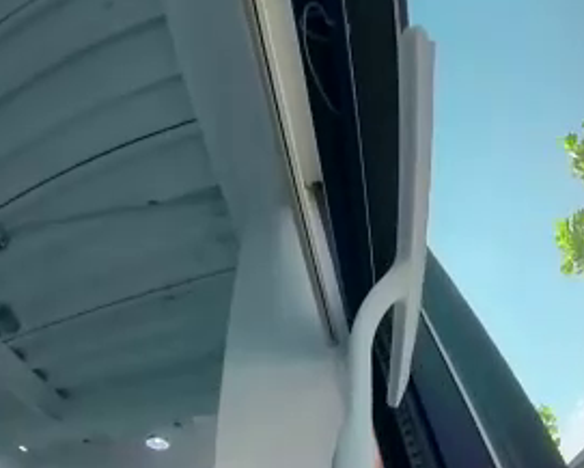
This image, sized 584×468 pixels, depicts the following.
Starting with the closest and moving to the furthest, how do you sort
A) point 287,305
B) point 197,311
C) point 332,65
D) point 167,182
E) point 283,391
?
point 332,65, point 283,391, point 287,305, point 167,182, point 197,311

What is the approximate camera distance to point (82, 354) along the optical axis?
181.0 centimetres

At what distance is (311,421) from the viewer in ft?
1.297

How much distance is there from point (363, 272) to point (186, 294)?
1.417 meters

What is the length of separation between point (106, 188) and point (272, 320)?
1.169 metres

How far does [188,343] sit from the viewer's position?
1811 millimetres

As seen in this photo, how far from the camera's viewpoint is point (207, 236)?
1.533 meters

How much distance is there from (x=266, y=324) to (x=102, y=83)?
47.27 inches

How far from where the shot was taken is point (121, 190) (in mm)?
1418

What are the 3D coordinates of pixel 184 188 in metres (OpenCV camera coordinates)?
(-0.451, -0.200, 1.432)

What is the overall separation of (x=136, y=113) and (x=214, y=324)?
1085 millimetres

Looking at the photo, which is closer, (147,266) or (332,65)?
(332,65)

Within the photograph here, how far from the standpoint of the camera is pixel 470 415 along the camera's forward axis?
0.910 feet

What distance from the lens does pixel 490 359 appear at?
39.8cm

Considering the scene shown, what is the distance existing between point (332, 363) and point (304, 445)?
0.462 ft

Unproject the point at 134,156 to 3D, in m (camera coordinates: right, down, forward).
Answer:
(-0.636, -0.335, 1.360)

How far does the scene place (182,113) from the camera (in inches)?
51.18

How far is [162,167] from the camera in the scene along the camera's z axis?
1.389 m

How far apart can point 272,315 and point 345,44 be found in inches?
18.11

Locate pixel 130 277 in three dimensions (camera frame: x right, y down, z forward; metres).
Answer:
(-0.809, 0.178, 1.605)

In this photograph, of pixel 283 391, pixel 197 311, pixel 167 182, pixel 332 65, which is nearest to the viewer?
pixel 332 65
